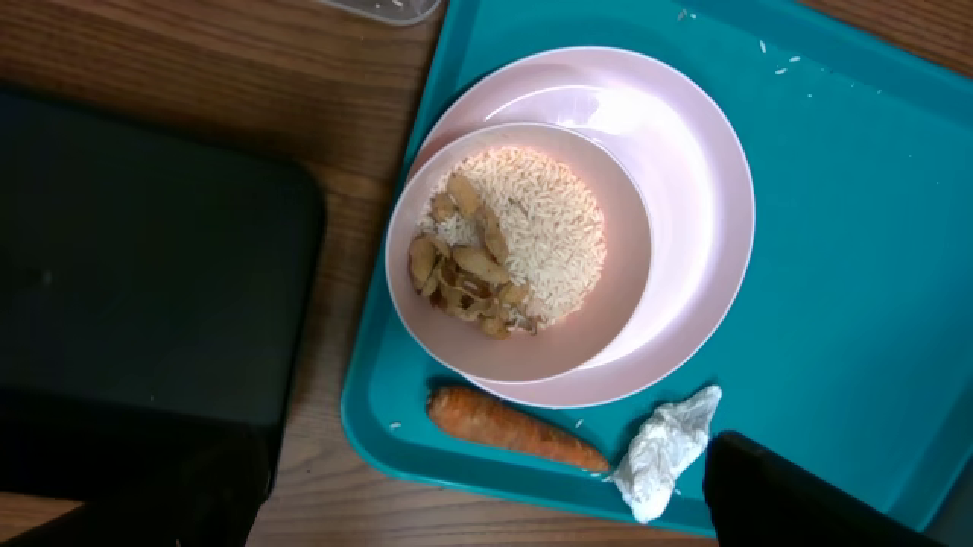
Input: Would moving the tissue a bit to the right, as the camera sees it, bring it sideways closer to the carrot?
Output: no
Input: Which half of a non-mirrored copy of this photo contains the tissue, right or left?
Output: right
